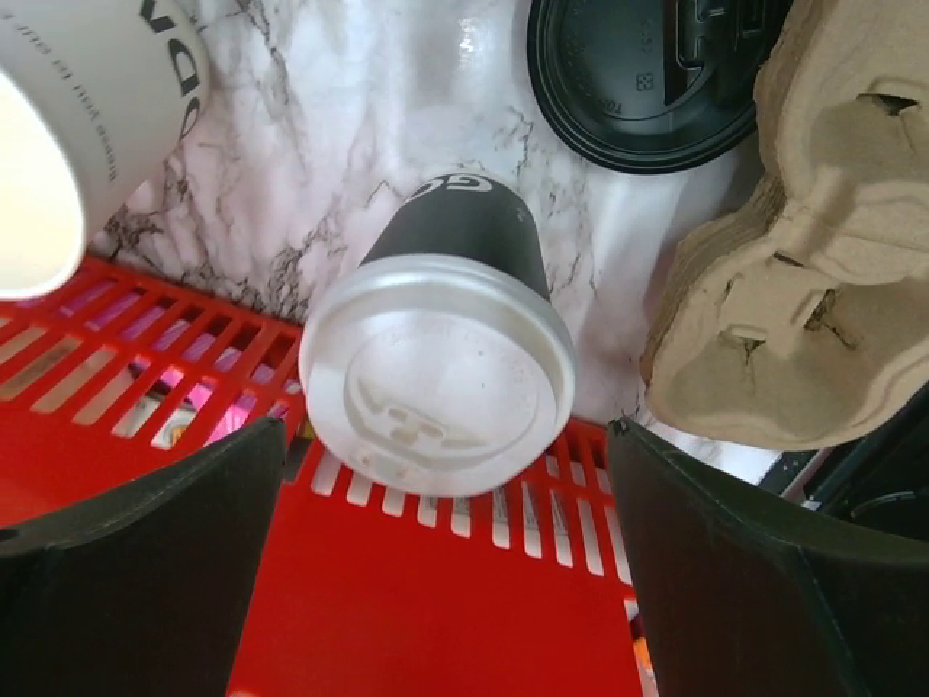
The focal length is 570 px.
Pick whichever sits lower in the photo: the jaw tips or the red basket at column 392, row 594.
The red basket at column 392, row 594
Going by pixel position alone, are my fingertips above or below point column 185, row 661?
Above
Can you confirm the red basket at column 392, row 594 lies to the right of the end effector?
No
